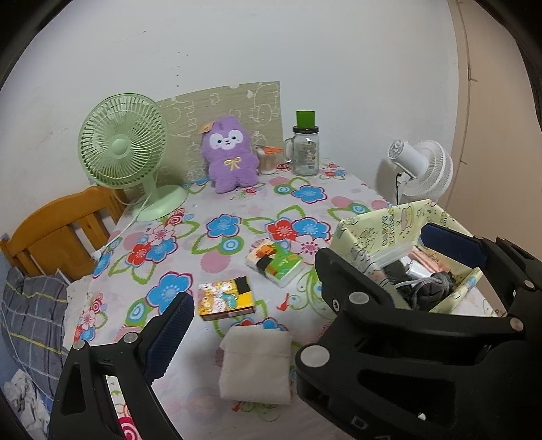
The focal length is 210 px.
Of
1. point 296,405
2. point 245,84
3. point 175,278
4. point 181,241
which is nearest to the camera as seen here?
point 296,405

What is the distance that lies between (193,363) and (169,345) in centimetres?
17.3

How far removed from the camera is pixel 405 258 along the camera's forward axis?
300 millimetres

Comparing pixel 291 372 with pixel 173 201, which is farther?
pixel 173 201

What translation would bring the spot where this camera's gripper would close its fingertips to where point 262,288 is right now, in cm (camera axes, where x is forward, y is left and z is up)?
(16.4, 1.6, -4.0)

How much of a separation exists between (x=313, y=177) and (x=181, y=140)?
41.1 cm

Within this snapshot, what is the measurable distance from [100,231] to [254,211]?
0.597 meters

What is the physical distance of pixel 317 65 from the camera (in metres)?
0.496

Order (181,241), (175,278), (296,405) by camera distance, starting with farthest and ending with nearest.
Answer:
(181,241) > (175,278) > (296,405)

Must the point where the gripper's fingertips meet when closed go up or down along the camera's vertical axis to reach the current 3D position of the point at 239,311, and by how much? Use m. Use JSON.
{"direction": "down", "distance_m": 0.060}

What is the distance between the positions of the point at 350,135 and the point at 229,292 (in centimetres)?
71.0

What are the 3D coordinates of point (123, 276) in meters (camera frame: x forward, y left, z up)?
(0.321, 0.289, -0.076)

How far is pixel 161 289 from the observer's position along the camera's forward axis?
297mm

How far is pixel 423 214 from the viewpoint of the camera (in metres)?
0.280

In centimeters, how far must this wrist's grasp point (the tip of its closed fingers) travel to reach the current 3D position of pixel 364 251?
11.5

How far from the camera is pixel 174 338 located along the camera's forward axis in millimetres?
85

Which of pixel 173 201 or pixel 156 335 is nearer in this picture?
pixel 156 335

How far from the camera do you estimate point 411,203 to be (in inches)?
10.31

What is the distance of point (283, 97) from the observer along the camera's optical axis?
546mm

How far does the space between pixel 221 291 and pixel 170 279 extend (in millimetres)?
115

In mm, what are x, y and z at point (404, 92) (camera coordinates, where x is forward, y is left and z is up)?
(601, -563, 618)

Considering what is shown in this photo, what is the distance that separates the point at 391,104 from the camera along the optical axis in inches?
24.73

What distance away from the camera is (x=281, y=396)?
161 millimetres

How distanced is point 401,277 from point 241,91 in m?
0.613

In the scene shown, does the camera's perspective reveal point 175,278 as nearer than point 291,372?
No

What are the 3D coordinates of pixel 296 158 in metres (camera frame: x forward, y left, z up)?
(0.555, -0.065, 0.220)

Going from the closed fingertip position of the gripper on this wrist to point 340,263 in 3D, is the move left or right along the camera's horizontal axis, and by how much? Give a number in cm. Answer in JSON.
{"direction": "right", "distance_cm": 3.0}
